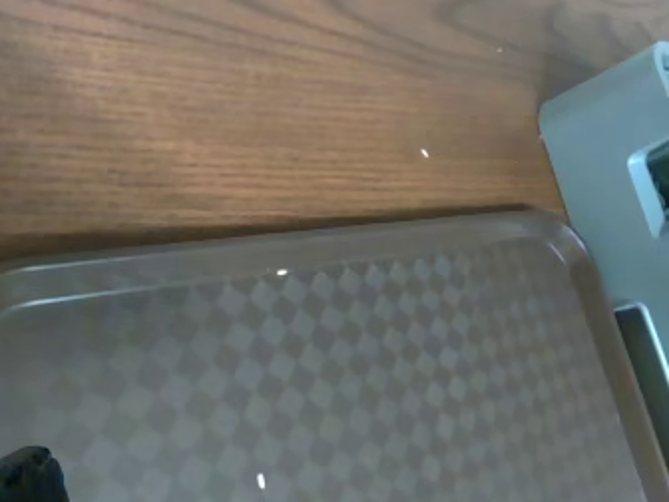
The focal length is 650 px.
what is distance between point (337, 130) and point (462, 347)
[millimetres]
approximately 150 mm
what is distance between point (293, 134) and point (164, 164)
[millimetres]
approximately 81 mm
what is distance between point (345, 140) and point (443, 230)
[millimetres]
approximately 82 mm
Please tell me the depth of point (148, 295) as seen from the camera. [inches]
approximately 11.5 in
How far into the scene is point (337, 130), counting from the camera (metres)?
approximately 0.389 m
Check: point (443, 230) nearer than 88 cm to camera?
yep
